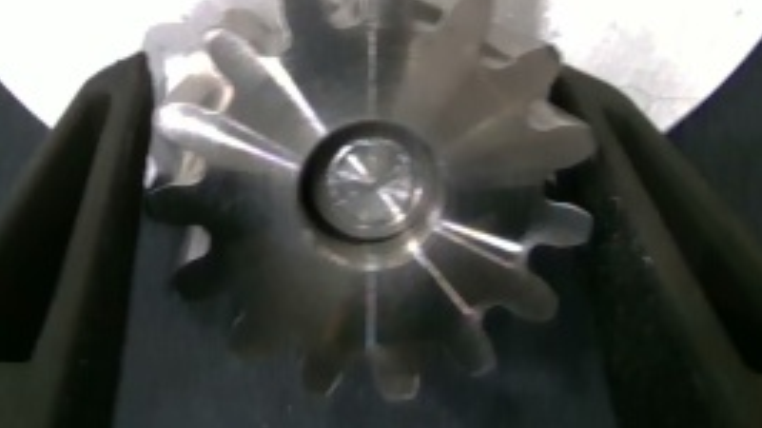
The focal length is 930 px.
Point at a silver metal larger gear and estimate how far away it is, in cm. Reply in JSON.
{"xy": [369, 138], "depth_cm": 10.1}
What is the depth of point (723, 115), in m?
0.142
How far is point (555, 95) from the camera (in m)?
0.117
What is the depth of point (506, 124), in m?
0.101
